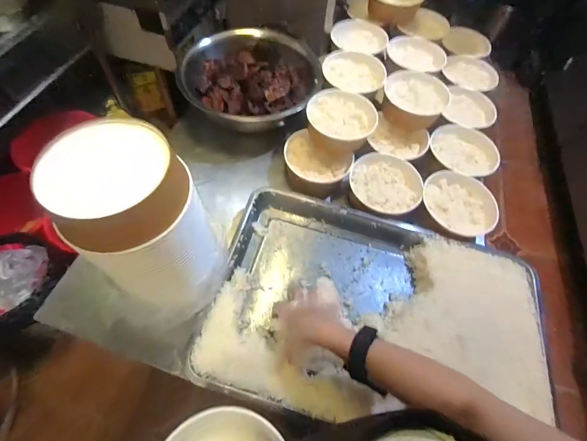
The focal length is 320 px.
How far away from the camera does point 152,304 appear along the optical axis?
0.485 metres

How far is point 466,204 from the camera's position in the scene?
72.1cm

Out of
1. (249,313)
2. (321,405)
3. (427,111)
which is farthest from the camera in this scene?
(427,111)

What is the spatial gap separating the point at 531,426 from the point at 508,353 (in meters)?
0.315

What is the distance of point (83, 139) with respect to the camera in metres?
0.337

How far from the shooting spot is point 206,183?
0.829m

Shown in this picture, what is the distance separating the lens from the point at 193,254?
0.524 m

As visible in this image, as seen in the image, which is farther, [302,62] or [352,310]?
[302,62]

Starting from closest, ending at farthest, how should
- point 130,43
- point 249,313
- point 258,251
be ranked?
point 249,313 → point 258,251 → point 130,43

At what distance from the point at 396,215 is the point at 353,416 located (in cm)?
38.3

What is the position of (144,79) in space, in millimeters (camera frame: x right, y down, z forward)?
(-794, -753, 1642)

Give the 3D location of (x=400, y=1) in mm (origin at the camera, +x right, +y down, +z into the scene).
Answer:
(304, -621, 887)

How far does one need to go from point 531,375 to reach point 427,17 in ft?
3.036

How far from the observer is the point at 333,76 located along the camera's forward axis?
0.827m

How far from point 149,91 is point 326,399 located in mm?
1750

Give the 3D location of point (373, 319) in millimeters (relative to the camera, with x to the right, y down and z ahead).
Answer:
(147, 182, 600)

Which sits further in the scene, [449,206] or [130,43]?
[130,43]

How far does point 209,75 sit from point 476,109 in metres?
0.736

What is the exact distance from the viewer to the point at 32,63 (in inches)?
46.36

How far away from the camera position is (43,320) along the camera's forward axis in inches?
21.89

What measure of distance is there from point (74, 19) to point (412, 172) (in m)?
1.467

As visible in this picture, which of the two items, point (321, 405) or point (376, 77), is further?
point (376, 77)

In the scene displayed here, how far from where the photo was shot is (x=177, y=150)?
2.605 feet
